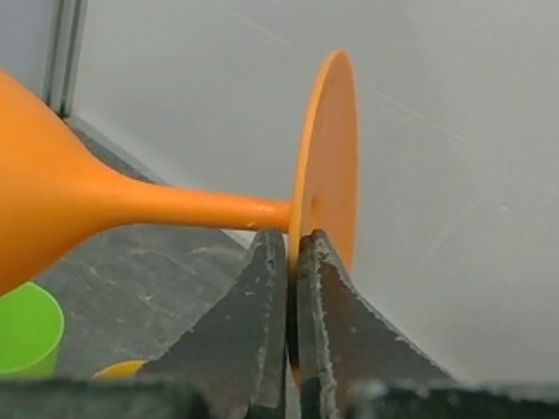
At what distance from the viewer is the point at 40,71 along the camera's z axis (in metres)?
1.00

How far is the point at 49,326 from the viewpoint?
495mm

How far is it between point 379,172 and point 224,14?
0.835 feet

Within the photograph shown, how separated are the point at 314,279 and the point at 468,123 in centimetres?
62.2

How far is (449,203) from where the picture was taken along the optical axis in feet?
2.43

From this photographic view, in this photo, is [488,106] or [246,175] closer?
[488,106]

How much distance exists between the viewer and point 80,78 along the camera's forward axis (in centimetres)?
101.7

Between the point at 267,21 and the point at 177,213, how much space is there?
66.7 centimetres

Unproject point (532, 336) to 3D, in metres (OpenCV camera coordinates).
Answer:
(0.247, 0.123, 0.730)

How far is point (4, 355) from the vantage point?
0.53m

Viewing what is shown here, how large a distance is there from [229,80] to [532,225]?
1.235 ft

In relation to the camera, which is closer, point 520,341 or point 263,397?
point 263,397

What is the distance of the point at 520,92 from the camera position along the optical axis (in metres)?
0.66

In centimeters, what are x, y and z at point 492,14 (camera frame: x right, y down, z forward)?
(19.2, -17.6, 65.8)

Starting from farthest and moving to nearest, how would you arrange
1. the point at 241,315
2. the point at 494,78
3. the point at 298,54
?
the point at 298,54 → the point at 494,78 → the point at 241,315

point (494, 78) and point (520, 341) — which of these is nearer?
point (494, 78)

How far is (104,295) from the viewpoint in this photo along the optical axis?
29.62 inches

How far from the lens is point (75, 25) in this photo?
981 mm

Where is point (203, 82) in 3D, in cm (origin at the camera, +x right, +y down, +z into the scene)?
(-9.0, -15.2, 88.6)

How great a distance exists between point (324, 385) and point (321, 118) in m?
0.08

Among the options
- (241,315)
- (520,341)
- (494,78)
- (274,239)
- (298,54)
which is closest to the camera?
(241,315)

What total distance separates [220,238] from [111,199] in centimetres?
71.0

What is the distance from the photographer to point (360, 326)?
0.315 feet
